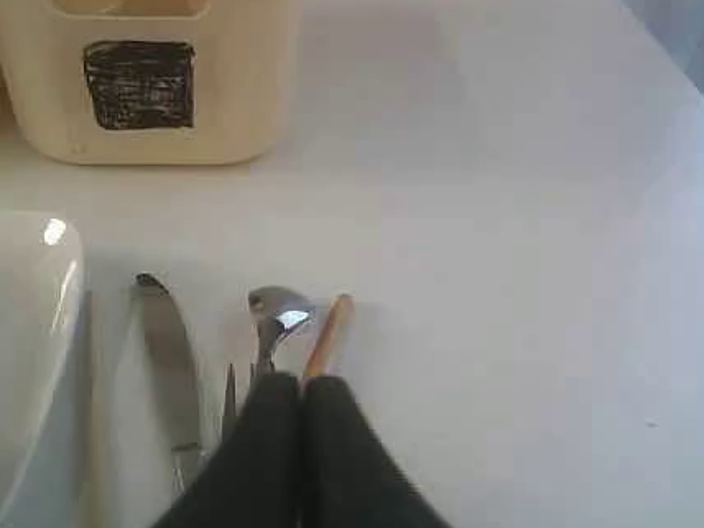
Operator: Which is nearer to us in this shot, the cutlery at (171,377) or point (673,303)?
Robot: the cutlery at (171,377)
Operator: Is it point (550,176) or point (364,356) that's farther from the camera?
Robot: point (550,176)
Operator: camera to point (61,426) distance pls
Robot: 309 millimetres
Operator: What is the depth value of point (107,397)?
Robot: 327 millimetres
Operator: Check whether the distance from the camera to point (408,346) exceeds 200 millimetres.
Robot: yes
Operator: Estimate the distance from the camera to point (560,58).
Robot: 606 millimetres
